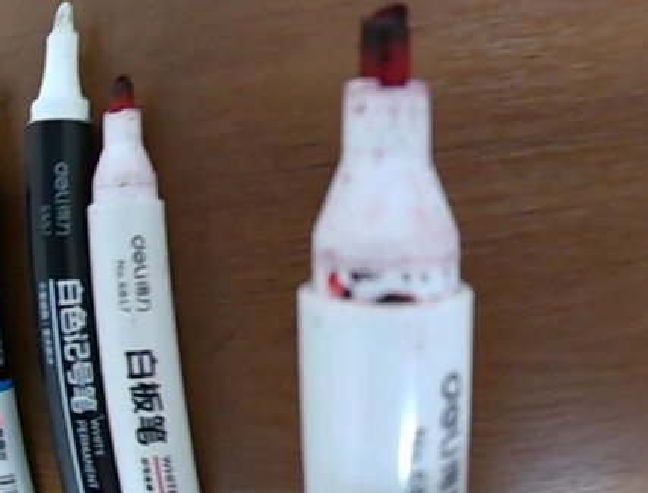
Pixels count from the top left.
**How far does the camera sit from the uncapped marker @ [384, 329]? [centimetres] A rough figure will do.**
Roughly 5 cm from the viewpoint.

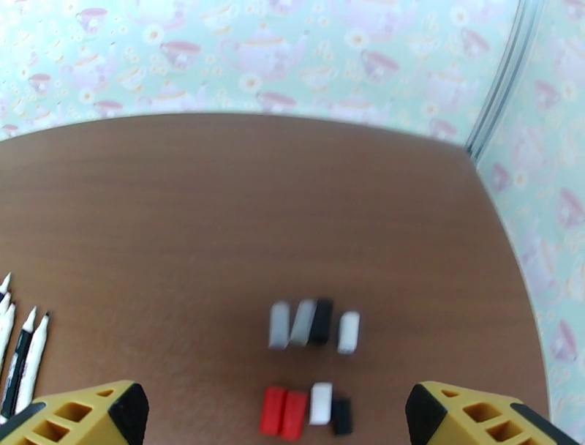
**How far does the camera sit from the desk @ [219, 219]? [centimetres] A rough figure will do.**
Roughly 33 cm from the viewpoint.

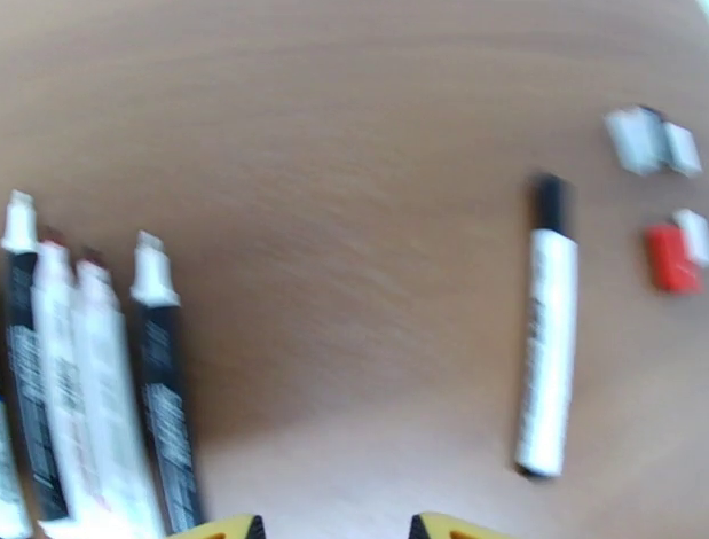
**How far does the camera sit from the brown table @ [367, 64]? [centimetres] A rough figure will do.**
Roughly 22 cm from the viewpoint.

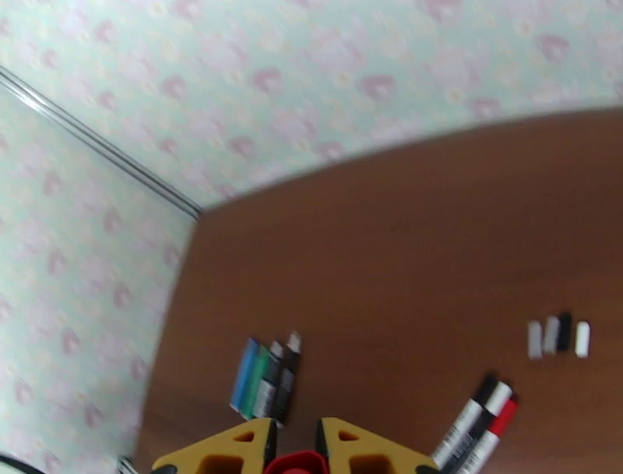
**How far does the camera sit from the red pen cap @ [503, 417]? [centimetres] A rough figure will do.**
Roughly 25 cm from the viewpoint.

